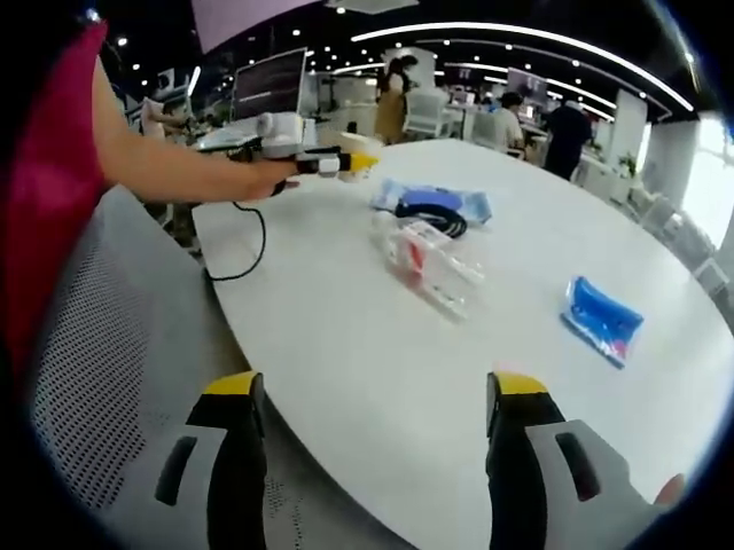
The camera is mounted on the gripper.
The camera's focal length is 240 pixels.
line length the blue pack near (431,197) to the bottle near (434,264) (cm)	23.0
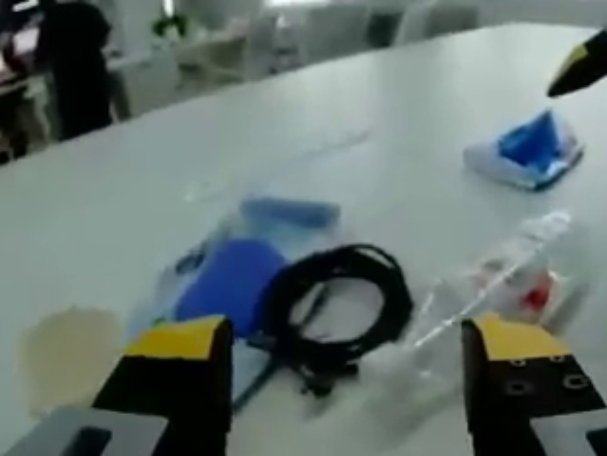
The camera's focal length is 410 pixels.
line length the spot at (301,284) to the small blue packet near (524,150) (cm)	28.4
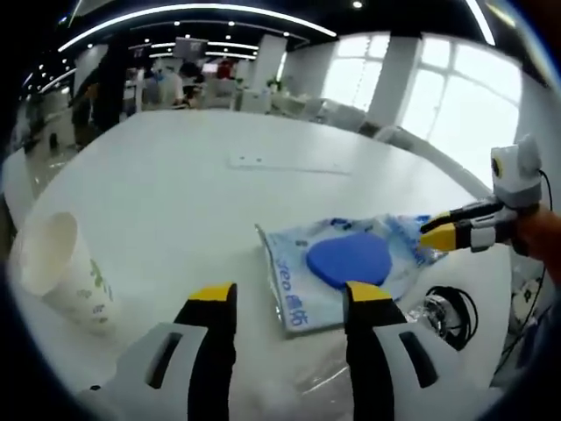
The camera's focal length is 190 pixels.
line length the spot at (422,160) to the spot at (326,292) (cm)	170.0
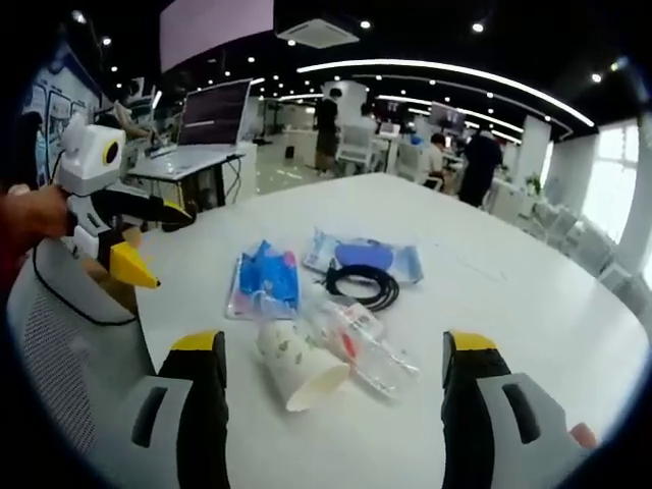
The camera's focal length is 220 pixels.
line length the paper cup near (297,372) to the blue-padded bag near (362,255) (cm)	27.4
